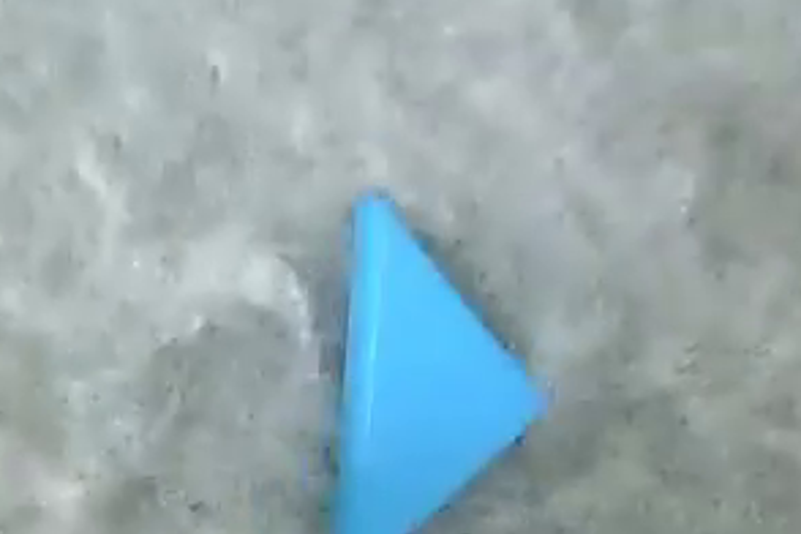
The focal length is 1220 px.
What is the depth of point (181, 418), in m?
0.153
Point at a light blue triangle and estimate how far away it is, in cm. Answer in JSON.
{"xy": [437, 401], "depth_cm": 15.0}
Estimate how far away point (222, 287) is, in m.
0.152
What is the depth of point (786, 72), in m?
0.161
